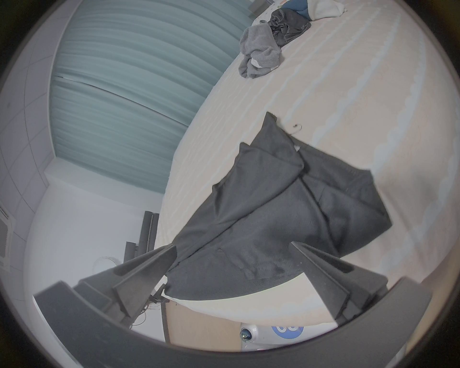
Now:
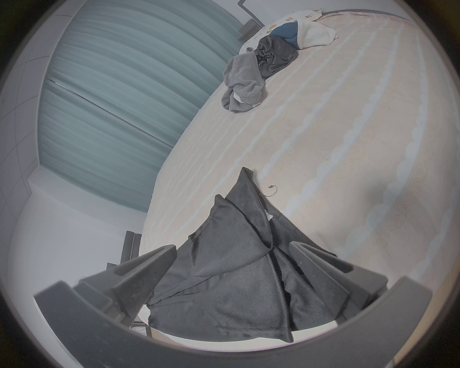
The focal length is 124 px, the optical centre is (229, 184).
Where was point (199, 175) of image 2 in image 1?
[220, 137]
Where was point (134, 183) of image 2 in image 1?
[152, 164]
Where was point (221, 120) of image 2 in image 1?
[239, 88]
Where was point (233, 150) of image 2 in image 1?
[255, 107]
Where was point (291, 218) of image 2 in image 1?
[318, 146]
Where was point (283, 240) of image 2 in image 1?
[312, 167]
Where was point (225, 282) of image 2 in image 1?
[252, 221]
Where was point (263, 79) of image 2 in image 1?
[279, 47]
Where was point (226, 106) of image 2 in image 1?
[244, 74]
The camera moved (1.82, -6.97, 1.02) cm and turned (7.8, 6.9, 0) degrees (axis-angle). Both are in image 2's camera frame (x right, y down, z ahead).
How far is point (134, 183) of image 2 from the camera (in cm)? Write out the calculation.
In image 1: (152, 164)
Lens distortion: too large to triangulate
Depth by eye ~ 168.0 cm
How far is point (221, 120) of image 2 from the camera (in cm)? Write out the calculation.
In image 1: (239, 88)
Lens distortion: too large to triangulate
Depth by eye ~ 44.8 cm
